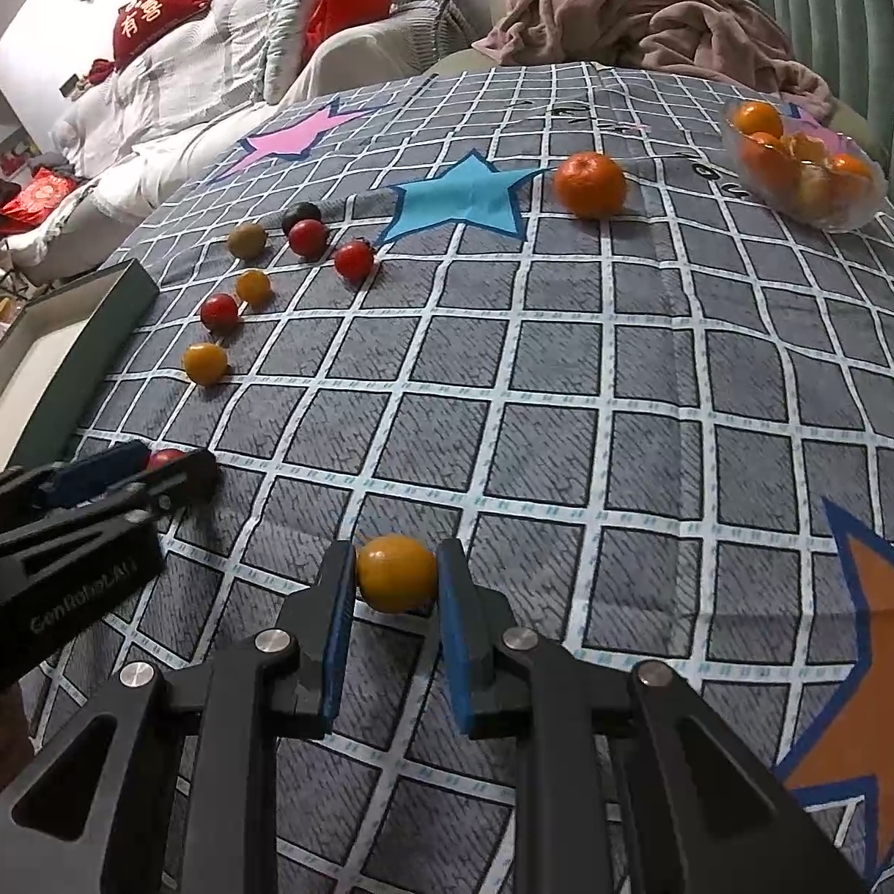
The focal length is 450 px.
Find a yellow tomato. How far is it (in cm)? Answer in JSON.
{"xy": [396, 573], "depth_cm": 11.0}
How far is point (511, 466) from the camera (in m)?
0.145
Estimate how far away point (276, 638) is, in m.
0.077
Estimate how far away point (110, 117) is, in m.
1.550
